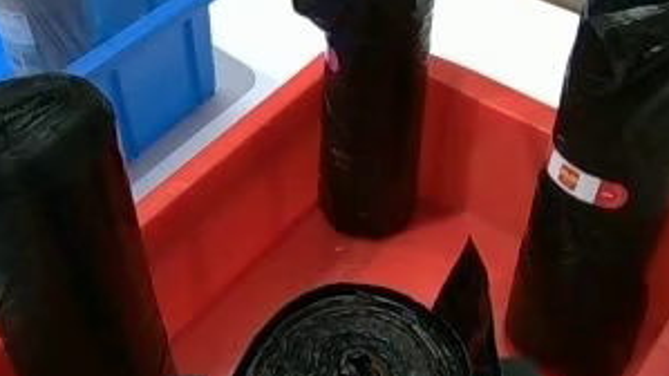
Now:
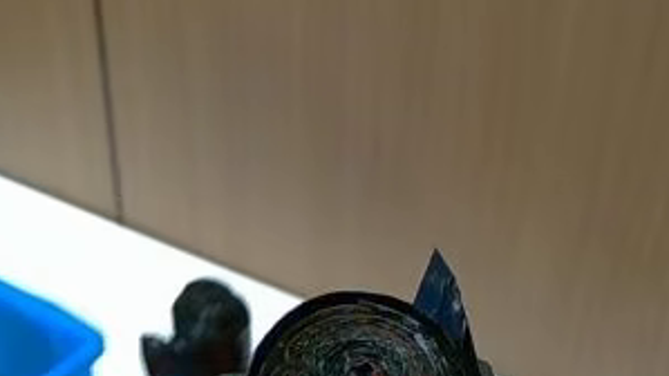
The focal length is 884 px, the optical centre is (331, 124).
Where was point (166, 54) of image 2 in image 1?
out of view
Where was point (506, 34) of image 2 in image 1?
out of view
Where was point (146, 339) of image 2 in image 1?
out of view
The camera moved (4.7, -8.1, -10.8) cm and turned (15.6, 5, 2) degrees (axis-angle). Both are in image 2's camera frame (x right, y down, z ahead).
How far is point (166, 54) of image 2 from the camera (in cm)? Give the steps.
In image 1: out of view, so can't triangulate
Depth ≈ 64.2 cm
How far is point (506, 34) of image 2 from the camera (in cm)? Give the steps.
In image 1: out of view, so can't triangulate
Depth ≈ 49.7 cm
